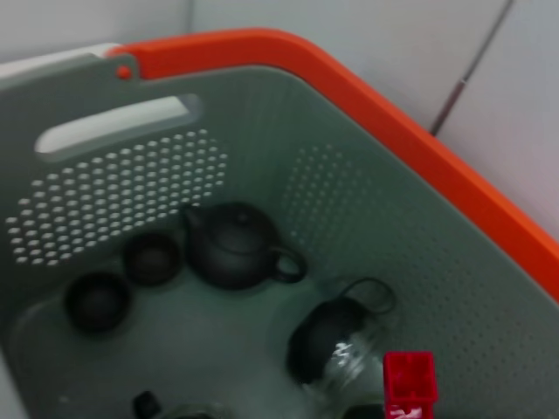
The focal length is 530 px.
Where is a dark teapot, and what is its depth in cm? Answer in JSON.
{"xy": [236, 250], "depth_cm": 44.2}
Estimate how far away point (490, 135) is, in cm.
37.5
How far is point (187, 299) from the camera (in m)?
0.451
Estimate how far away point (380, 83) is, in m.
0.442
